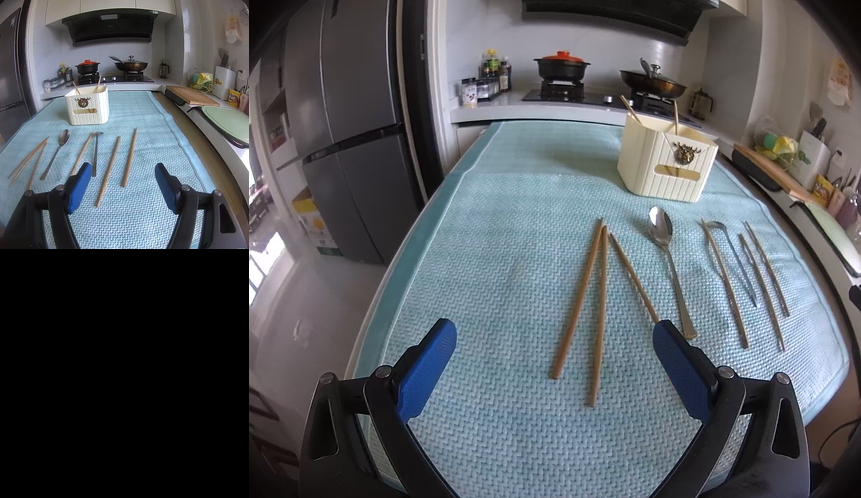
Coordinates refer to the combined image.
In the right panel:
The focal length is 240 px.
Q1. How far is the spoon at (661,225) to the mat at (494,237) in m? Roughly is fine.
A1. Around 0.23 metres.

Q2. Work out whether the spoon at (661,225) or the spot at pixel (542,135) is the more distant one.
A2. The spot at pixel (542,135).

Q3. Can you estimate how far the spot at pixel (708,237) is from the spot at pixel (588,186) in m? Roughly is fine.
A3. Around 0.23 metres.

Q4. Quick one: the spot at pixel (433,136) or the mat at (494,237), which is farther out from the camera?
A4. The spot at pixel (433,136).

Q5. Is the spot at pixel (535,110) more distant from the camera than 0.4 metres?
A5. Yes.

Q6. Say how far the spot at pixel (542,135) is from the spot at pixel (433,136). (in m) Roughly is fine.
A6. Around 0.41 metres.

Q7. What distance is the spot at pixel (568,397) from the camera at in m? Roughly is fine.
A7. Around 0.17 metres.

